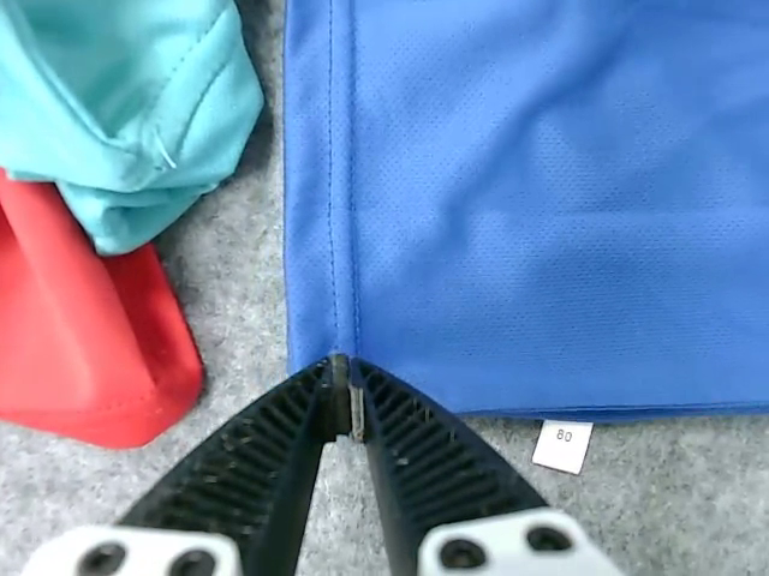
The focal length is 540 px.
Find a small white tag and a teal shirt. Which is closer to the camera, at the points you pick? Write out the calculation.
Small white tag: at (564, 444), depth ≈ 15.2 cm
Teal shirt: at (119, 108), depth ≈ 12.2 cm
Depths: 12.2 < 15.2
Closer to the camera: teal shirt
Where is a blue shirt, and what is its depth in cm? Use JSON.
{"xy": [541, 205], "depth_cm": 14.6}
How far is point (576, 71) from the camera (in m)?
0.150
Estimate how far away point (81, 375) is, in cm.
12.9
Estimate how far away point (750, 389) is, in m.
0.141
